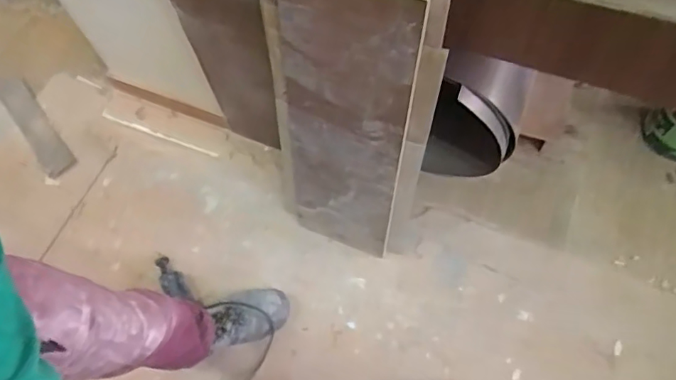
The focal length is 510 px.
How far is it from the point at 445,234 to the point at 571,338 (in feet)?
1.163

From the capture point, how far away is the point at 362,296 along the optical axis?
1251 mm

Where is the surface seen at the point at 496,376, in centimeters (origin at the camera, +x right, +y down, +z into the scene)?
(34.3, 40.1, 116.0)

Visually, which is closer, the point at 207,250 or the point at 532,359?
the point at 532,359

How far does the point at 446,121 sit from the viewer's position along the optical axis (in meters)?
1.140

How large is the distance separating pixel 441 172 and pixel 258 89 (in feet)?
1.710

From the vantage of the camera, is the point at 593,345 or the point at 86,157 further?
the point at 86,157

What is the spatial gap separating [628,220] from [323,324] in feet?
2.670

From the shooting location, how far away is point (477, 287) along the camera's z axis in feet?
4.140

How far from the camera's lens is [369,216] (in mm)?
1147

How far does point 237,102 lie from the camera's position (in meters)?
1.284

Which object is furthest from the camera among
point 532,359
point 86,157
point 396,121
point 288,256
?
point 86,157

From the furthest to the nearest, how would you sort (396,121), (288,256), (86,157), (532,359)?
(86,157), (288,256), (532,359), (396,121)

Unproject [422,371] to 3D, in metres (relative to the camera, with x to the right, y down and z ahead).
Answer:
(0.185, 0.398, 1.170)

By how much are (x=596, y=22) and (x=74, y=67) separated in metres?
1.871

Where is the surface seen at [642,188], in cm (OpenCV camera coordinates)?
(79.9, -0.7, 137.1)

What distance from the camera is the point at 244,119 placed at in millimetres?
1362

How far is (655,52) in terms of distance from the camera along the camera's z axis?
26.89 inches

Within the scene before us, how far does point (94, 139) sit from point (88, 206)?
0.708 ft

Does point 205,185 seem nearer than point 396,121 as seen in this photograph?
No

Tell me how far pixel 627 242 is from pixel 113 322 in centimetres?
119.1

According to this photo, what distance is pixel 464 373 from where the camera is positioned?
1168mm

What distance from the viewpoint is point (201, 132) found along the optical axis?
1.526 metres
